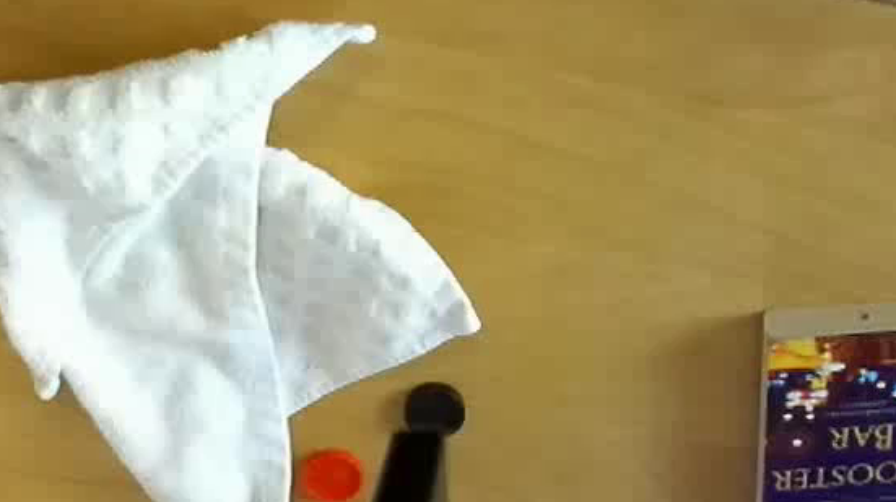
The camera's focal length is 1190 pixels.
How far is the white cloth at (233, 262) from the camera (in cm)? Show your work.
True span ≈ 18.2 cm
Opposite edges: (11, 339), (389, 208)
Span in the image = √((389 − 11)² + (339 − 208)²) = 400 px
Distance from the camera = focal length × true span ÷ span in the image = 1190 × 18.2 ÷ 400 = 54.1 cm
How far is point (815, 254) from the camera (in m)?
0.59
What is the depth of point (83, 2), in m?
0.51
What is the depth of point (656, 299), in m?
0.60
